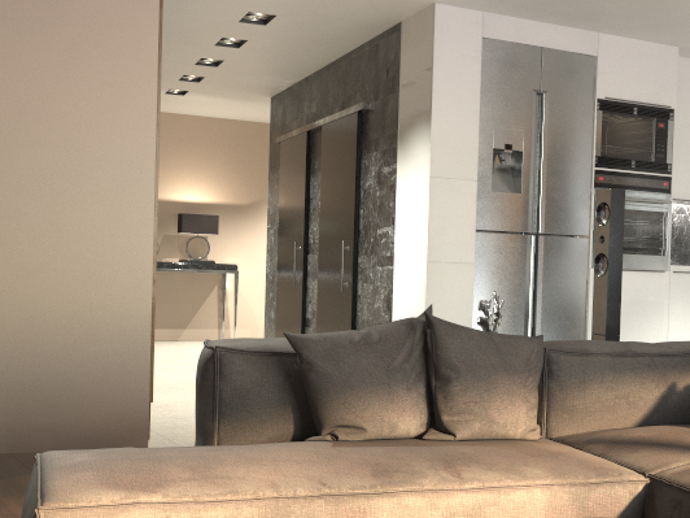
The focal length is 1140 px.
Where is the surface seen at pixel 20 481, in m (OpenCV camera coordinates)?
(-1.31, 0.91, 4.93)

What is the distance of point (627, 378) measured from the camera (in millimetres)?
3771

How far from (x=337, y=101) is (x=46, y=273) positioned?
380 cm

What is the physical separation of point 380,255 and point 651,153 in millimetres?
1963

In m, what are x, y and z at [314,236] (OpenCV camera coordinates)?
(-0.24, -0.18, 9.55)

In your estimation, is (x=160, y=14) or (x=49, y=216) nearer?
(x=49, y=216)

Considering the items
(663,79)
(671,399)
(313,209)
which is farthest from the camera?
(313,209)

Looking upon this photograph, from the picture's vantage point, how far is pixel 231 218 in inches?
527

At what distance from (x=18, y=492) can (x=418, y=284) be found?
2957 millimetres

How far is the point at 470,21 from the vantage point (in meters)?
6.96

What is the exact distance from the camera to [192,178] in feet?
43.3

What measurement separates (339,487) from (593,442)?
1.04 m

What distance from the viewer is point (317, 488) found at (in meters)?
2.82

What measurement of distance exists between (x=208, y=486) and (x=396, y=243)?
15.5ft

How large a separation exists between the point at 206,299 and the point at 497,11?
7060mm

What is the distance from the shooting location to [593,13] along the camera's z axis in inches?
269

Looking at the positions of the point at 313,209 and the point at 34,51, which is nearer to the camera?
the point at 34,51

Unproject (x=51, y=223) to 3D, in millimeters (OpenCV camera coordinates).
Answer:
(-1342, -158, 5641)

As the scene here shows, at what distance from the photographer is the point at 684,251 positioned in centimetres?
843

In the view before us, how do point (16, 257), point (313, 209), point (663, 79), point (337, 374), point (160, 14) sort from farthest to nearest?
point (313, 209) > point (663, 79) > point (160, 14) > point (16, 257) > point (337, 374)

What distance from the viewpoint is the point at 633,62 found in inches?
294

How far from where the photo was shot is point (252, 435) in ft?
11.4

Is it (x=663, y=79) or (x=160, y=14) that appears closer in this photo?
(x=160, y=14)
